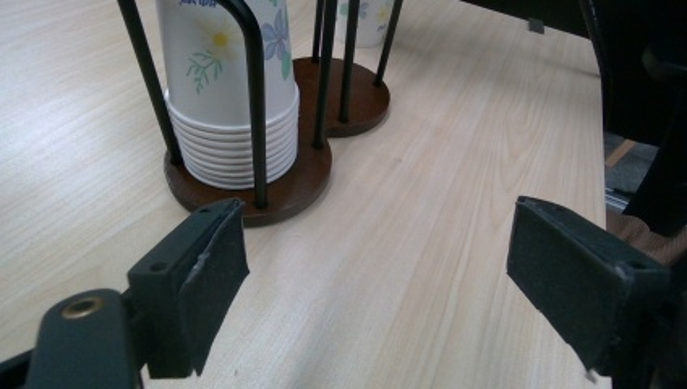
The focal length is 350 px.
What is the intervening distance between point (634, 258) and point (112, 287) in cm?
20.3

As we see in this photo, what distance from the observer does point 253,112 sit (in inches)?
5.86

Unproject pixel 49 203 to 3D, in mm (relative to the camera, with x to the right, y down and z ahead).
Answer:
(-170, 5, 202)

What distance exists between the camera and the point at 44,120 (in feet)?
0.805

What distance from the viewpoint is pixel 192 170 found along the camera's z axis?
0.208 metres

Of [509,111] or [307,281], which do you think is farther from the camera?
[509,111]

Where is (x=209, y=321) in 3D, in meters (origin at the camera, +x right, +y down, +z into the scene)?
(-0.030, 0.028, 0.077)

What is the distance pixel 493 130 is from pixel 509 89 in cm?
8.0

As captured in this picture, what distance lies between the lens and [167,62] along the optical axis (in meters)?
0.165

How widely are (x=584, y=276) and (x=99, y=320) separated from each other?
9.0 centimetres

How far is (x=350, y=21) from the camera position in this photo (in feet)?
0.696

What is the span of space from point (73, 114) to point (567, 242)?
31.2 cm

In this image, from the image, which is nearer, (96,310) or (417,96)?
(96,310)

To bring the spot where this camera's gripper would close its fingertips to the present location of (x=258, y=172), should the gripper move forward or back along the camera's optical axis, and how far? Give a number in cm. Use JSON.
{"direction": "forward", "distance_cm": 6.5}

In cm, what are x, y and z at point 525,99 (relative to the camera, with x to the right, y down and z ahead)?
(17.9, -9.4, 34.4)

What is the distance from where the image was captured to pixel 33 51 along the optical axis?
30.1 cm

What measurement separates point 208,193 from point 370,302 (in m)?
0.111

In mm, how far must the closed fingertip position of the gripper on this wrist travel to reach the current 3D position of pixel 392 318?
88

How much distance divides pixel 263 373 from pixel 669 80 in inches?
17.28

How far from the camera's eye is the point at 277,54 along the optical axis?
168mm

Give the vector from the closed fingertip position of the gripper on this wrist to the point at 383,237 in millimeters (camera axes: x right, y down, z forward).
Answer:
(14, 18, 100)

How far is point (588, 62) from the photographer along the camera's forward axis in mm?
419

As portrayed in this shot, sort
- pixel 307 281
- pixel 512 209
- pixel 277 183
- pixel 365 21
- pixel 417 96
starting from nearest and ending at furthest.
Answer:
pixel 307 281, pixel 277 183, pixel 512 209, pixel 417 96, pixel 365 21

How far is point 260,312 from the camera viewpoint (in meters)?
0.174

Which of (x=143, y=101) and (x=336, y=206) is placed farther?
(x=143, y=101)

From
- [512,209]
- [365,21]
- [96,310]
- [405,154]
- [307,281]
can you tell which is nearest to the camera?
[96,310]

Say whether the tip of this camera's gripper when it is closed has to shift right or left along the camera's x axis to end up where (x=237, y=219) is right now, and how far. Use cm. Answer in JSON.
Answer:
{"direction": "left", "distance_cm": 3.8}
